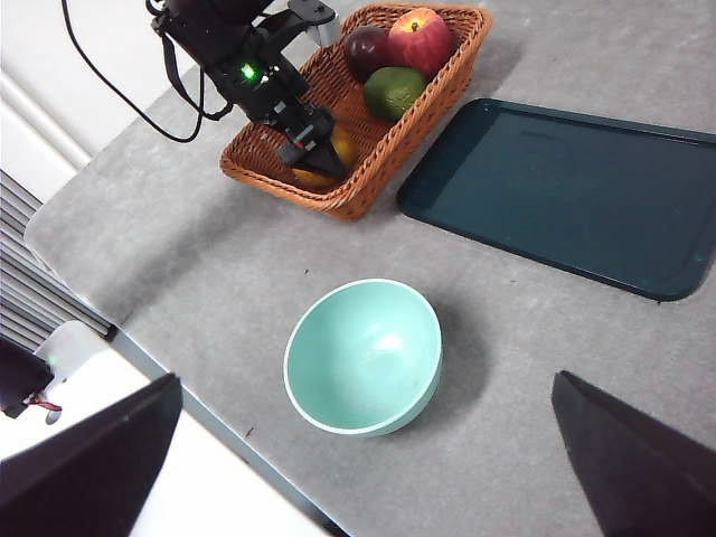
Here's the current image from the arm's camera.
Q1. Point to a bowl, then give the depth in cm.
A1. <365, 356>, 41.7 cm

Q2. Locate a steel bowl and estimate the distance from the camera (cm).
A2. Not in frame.

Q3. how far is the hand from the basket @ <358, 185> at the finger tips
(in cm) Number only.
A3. 34.6

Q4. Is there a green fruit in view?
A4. Yep.

